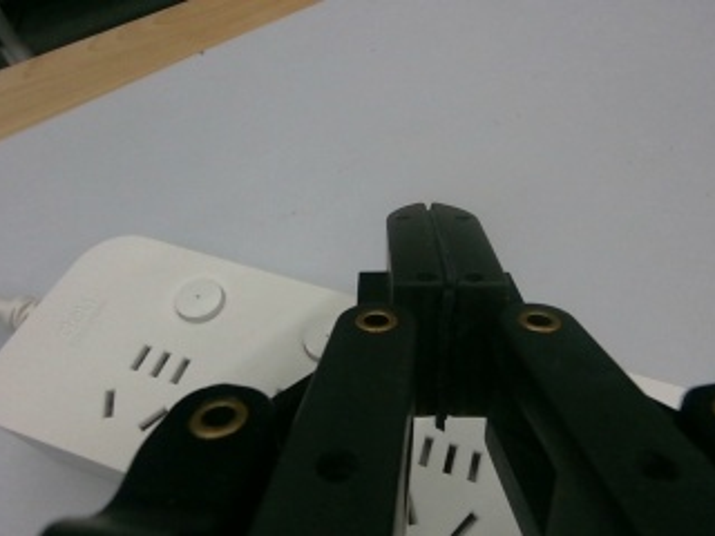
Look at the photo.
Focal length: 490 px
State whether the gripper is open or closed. It is closed.
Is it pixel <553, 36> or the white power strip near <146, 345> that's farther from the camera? pixel <553, 36>
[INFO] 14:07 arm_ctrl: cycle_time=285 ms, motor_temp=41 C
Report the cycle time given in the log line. 285 ms
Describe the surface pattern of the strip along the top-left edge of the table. It has a light brown wood-grain look.
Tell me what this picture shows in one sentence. A black robot gripper is positioned above a white power strip lying on a pale tabletop with a wood-coloured edge.
